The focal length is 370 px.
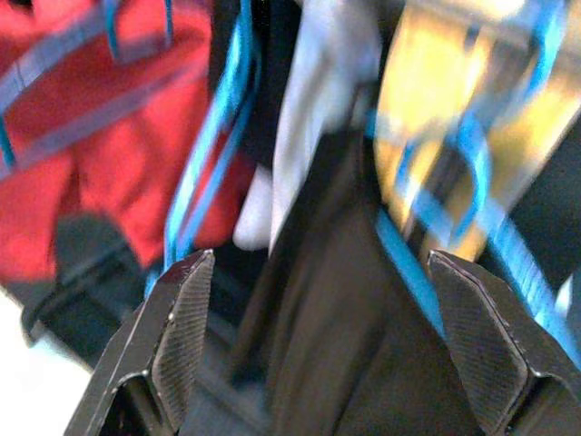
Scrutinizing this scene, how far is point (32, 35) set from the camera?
1.064 feet

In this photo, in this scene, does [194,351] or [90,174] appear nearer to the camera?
[194,351]

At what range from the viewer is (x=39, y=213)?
0.456m

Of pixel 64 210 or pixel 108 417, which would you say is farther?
pixel 64 210

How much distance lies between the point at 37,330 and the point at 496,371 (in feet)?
3.532

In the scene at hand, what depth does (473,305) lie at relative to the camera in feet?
0.285

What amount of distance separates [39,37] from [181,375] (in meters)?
0.369

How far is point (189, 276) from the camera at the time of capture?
9.0cm

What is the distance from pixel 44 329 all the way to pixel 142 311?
3.372ft

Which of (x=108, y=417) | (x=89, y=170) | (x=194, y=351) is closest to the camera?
(x=108, y=417)

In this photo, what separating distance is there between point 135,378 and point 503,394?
0.239ft

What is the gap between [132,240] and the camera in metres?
0.522

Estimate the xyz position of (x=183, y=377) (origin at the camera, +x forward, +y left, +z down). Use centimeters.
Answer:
(8.1, 2.2, 3.8)

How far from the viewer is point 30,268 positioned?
494 millimetres

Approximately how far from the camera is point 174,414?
0.075m

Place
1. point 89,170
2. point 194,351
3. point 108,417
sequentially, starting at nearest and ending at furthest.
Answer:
point 108,417
point 194,351
point 89,170

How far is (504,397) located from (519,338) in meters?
0.013

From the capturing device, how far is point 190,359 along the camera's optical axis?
0.085 m

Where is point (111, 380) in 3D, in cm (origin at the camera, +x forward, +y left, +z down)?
(6.5, 3.1, 3.1)

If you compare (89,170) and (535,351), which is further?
(89,170)

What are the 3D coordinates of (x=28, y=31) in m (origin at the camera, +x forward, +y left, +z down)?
(0.320, 0.222, -0.154)

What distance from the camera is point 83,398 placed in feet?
0.212

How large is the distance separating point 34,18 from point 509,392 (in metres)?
0.413
